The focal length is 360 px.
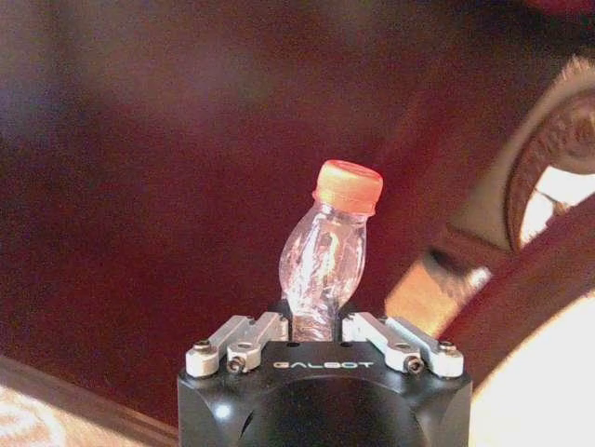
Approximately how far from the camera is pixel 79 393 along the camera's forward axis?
499mm

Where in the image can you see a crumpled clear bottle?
(325, 256)
